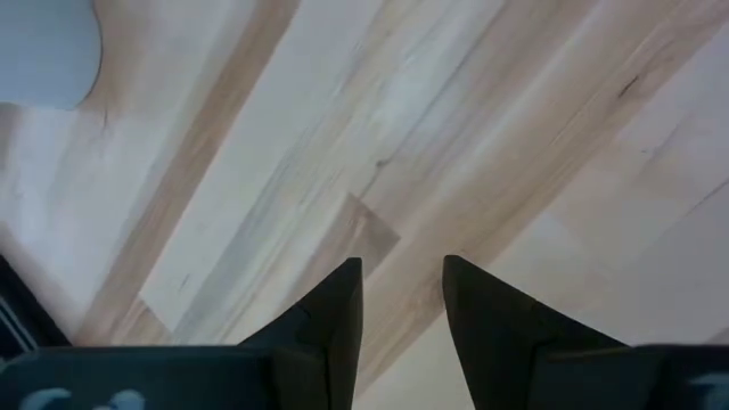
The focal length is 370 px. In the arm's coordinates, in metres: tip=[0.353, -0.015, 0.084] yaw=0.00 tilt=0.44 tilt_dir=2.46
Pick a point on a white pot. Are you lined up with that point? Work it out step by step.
White pot: at (49, 27)
Going straight down, the gripper lands at: (448, 231)
Error right in the image ≈ -0.262 m
Error up in the image ≈ 0.133 m
Image right, in the arm's axes = (cos(yaw), sin(yaw)) = (cos(0.00), sin(0.00)) = (1.000, 0.000)
Image up, in the arm's axes = (-sin(yaw), cos(yaw)) = (0.000, 1.000)
Move = error right × image right + error up × image up = -0.262 × (1.000, 0.000) + 0.133 × (0.000, 1.000) = (-0.262, 0.133) m
Target = tip + move = (0.353, -0.015) + (-0.262, 0.133) = (0.091, 0.118) m
Length of the move = √((-0.262)² + 0.133²) = 0.294 m
Lined up (within 0.02 m)? 0.294 ≥ 0.02, so no
